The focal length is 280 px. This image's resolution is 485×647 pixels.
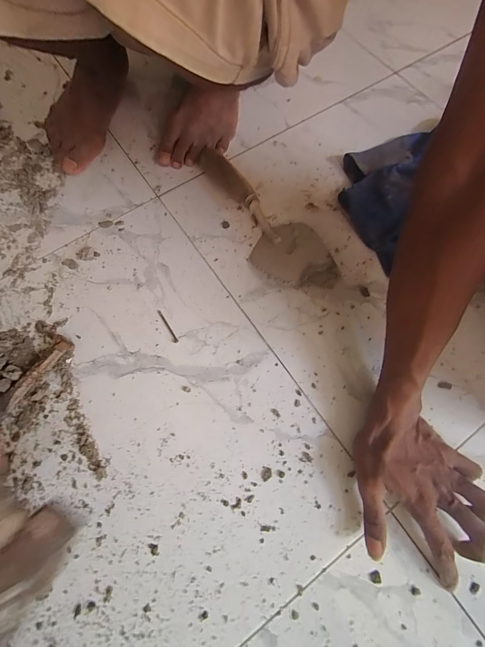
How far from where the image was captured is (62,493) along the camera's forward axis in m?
0.303

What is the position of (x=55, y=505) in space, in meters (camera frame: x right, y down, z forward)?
(-0.199, 0.193, 0.298)

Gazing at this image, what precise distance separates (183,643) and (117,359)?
28.7 centimetres

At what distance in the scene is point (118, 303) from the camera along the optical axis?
0.369 metres

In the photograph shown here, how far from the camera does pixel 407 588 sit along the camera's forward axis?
0.908 feet

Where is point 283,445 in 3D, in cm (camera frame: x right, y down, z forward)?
(4.6, 13.8, 31.7)

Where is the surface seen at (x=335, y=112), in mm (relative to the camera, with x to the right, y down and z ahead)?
(160, -362, 481)

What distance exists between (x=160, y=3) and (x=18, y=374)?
1.184 ft

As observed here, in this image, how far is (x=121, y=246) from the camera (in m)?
0.396

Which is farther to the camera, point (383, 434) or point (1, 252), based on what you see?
point (1, 252)

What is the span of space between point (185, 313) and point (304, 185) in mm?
270

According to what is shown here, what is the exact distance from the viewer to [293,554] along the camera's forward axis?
0.936 ft

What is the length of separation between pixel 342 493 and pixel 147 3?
409mm

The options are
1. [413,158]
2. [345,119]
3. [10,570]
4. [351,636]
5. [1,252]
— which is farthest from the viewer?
[345,119]

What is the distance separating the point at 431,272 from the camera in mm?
232

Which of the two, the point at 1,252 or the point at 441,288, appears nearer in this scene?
the point at 441,288

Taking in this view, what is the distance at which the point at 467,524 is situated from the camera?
26.4 cm

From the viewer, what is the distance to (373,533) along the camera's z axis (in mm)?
272

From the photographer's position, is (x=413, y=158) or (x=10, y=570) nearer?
(x=10, y=570)

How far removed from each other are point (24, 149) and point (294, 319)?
19.39 inches

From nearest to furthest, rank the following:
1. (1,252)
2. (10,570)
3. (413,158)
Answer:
(10,570)
(1,252)
(413,158)

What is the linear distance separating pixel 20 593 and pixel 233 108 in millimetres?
601

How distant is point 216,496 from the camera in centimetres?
30.2
